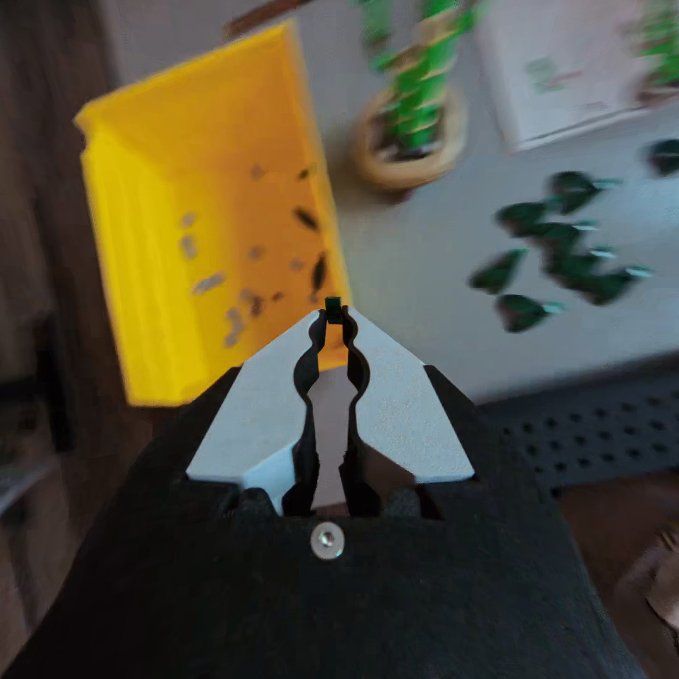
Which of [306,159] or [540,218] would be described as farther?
[306,159]

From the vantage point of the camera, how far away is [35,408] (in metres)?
1.240

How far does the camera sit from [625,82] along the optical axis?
0.961 feet

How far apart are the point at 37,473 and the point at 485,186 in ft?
4.664

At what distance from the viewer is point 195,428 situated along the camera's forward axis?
0.075 metres

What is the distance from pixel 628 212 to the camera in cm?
29.6

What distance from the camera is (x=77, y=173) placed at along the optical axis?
48.12 inches

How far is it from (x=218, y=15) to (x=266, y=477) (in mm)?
543

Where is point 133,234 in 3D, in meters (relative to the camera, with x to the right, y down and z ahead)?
(-0.217, -0.111, 0.304)

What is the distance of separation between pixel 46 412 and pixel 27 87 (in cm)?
141.9

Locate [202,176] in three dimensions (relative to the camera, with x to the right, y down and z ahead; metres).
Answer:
(-0.172, -0.205, 0.363)

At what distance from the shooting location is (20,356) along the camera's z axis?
1.267 metres

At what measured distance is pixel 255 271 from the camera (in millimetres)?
354

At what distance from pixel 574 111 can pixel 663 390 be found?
289 mm

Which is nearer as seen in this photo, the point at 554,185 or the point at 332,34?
the point at 554,185

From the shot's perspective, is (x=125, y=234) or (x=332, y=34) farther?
(x=332, y=34)

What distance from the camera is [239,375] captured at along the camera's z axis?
0.092 meters
